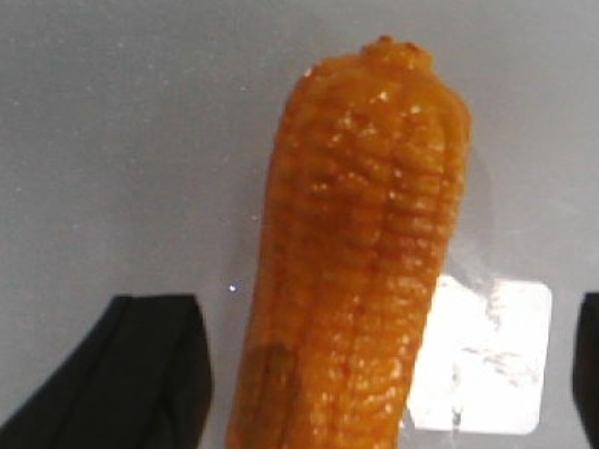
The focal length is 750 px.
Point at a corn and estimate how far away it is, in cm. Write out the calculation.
Position in the image: (369, 157)
Edges: (256, 278), (429, 305)
Span in the image = sqrt((429 - 256)^2 + (305 - 278)^2) = 175 px
Real span ≈ 3.6 cm
Depth = focal length * real span / span in the image = 750 * 3.6 / 175 = 15.4 cm
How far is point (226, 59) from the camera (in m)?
0.189
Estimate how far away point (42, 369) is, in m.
0.192
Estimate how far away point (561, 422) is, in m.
0.201
